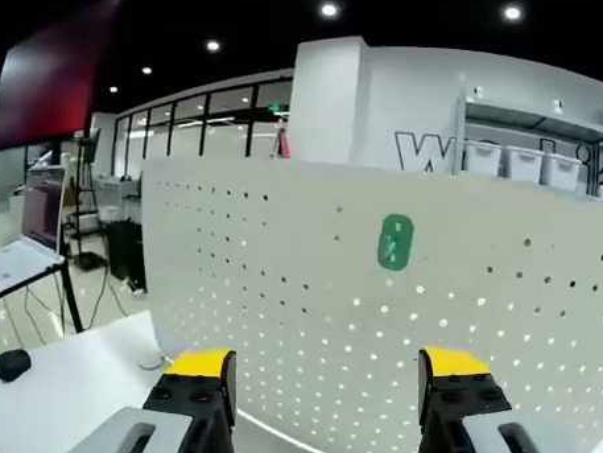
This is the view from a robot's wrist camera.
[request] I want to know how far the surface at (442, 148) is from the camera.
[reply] The depth is 2266 millimetres.
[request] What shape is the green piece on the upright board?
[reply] An oval with flattened sides
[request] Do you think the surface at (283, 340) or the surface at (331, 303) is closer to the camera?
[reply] The surface at (331, 303), it seems.
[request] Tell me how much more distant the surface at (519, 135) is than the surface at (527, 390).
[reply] 1696 millimetres more distance.
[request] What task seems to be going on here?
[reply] Possibly reaching toward a perforated board
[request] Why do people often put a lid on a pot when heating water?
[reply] A lid keeps the heat in, so the water boils faster.
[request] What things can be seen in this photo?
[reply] There is a board with holes, a green piece on it, two gripper fingers with yellow tips, a laptop, a screen, a shelf with white bins, and glass-panelled walls.
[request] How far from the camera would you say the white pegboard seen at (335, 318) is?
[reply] Maybe 246 millimetres.
